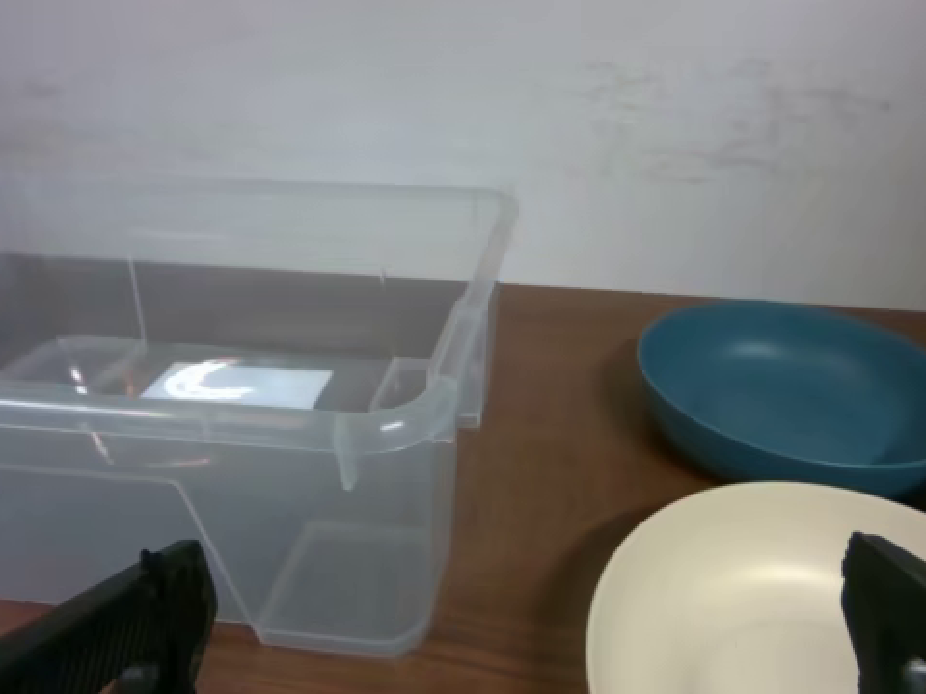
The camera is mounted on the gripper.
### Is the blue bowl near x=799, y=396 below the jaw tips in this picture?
no

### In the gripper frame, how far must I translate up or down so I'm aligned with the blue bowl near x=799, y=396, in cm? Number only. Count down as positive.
15.1

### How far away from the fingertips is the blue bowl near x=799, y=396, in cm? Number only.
41.5

